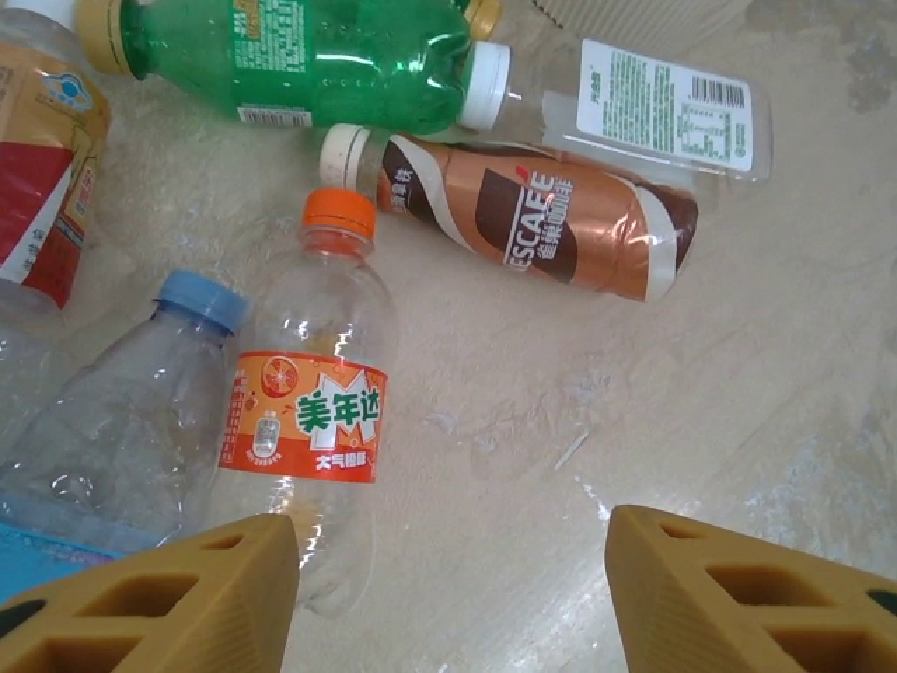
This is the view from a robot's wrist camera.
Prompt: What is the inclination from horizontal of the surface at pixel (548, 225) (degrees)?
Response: Approx. 40°

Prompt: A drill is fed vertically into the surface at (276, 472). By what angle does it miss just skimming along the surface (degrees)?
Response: Approx. 70°

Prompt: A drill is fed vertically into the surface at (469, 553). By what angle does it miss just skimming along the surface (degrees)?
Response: Approx. 90°

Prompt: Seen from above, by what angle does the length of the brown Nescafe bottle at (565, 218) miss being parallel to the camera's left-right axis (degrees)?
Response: Approx. 15°

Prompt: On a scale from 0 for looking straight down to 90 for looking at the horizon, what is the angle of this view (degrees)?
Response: Approx. 17°

